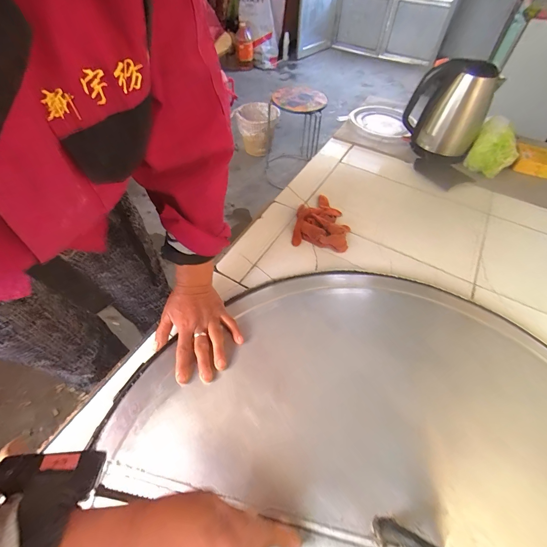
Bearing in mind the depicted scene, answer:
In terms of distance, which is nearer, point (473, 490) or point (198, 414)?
point (473, 490)

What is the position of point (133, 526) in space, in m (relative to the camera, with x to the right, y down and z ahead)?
(-0.103, 0.186, 0.217)

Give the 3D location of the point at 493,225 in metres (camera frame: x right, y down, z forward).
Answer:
(0.539, -0.116, 0.727)

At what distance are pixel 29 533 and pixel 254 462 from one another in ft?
0.71

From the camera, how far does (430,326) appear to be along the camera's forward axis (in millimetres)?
481

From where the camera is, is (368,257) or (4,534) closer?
(4,534)

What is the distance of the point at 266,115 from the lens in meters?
1.61

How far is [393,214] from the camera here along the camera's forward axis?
719mm

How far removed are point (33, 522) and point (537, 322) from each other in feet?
2.44

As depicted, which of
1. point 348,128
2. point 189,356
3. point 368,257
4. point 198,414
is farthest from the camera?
point 348,128

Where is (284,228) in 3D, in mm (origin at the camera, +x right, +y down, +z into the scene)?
(24, -98, 656)

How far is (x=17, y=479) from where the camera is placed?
0.22m

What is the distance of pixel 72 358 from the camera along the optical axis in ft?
1.89

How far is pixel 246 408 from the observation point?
385 mm

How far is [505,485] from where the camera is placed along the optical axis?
1.048 feet

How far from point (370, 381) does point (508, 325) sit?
0.30 metres

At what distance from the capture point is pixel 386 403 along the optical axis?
1.217ft

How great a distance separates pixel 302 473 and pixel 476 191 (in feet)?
2.58

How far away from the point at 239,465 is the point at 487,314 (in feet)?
1.55

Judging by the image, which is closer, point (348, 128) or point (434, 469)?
point (434, 469)

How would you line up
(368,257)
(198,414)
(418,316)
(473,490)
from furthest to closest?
(368,257)
(418,316)
(198,414)
(473,490)

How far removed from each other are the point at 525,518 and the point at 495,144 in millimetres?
787

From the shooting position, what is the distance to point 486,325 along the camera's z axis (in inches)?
19.73
